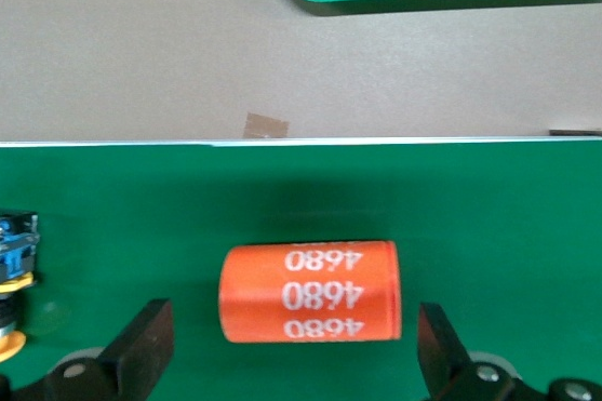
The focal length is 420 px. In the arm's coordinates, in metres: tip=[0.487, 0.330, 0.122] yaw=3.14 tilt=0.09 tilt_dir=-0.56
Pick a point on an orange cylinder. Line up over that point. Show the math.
Orange cylinder: pixel (308, 292)
Spot straight below the gripper: (303, 300)
Gap right in the image ≈ 0.002 m
Gap up in the image ≈ 0.004 m
Image right, in the arm's axes = (cos(yaw), sin(yaw)) = (cos(3.14), sin(3.14)) = (-1.000, 0.002)
Image up, in the arm's axes = (-sin(yaw), cos(yaw)) = (-0.002, -1.000)
Move = gap right * image right + gap up * image up = 0.002 * (-1.000, 0.002) + 0.004 * (-0.002, -1.000) = (-0.002, -0.004) m
Target = tip + move = (0.487, 0.330) + (-0.002, -0.004) = (0.485, 0.326) m
Length of the move = sqrt((-0.002)^2 + (-0.004)^2) = 0.004 m
Lined up before the move (within 0.02 m)? 0.004 < 0.02, so yes
